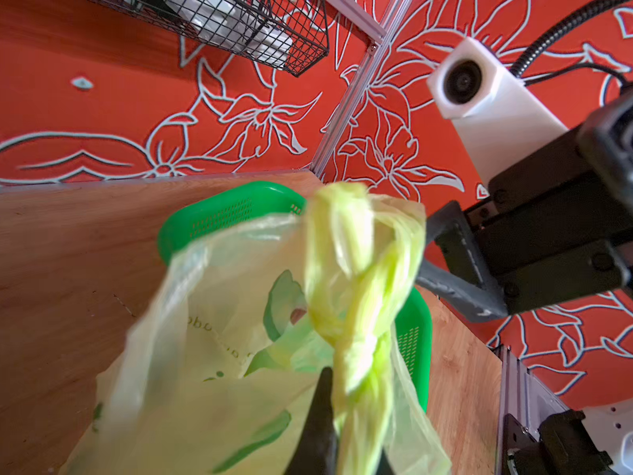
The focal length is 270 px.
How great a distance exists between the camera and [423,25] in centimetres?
60.6

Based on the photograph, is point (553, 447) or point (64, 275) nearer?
point (64, 275)

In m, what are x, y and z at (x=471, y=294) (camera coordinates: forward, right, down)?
(0.121, 0.075, 0.025)

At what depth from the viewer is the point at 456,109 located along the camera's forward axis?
0.125 metres

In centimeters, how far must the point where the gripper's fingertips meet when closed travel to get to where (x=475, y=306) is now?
7.4

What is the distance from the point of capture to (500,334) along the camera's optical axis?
646 mm

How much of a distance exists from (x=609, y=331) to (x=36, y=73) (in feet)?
3.397

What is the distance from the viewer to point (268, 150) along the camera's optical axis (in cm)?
68.9

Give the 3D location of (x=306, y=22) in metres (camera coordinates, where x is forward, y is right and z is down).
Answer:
(0.504, -0.016, -0.386)

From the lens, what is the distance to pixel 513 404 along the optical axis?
511mm

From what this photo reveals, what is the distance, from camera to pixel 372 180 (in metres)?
0.784

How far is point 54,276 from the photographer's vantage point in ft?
1.091

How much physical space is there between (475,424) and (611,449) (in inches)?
6.84

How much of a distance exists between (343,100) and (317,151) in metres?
0.161

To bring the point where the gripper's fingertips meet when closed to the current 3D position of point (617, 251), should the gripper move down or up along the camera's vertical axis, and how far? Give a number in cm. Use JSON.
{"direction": "up", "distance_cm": 4.2}

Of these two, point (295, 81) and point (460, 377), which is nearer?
point (460, 377)

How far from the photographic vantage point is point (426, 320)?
0.418 metres

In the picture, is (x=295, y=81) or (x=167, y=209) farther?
(x=295, y=81)

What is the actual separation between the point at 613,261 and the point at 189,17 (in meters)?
0.356

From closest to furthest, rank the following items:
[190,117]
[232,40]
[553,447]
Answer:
[232,40] → [553,447] → [190,117]

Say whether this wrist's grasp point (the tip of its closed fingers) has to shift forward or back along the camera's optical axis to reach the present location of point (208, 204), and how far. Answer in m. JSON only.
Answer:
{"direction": "forward", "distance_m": 0.282}

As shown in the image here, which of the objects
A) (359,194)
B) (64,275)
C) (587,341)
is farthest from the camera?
(587,341)

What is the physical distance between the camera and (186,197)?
508 mm

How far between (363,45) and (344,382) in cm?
77.9

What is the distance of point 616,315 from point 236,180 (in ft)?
2.825

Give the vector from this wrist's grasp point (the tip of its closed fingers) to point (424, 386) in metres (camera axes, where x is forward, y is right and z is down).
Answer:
(0.230, 0.126, 0.127)

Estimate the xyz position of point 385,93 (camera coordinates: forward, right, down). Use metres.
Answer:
(0.699, 0.192, -0.369)
